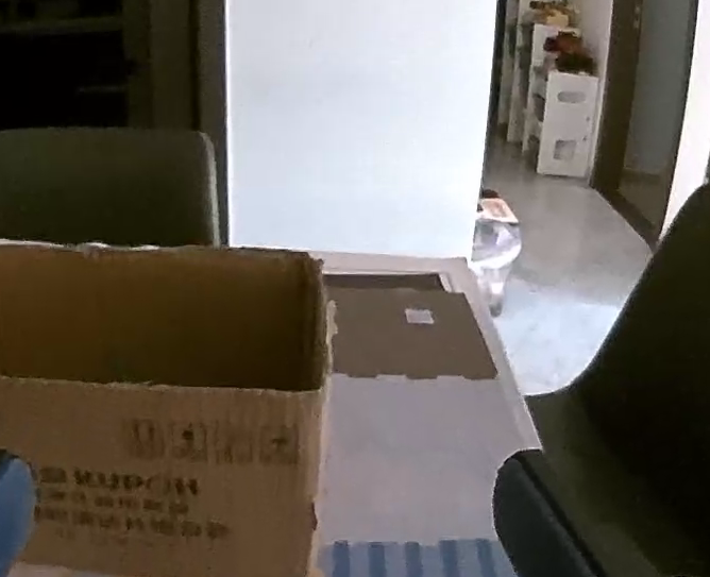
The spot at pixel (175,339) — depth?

43 cm

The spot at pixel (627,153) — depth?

343 cm

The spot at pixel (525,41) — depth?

374 cm

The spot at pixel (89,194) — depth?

85 cm

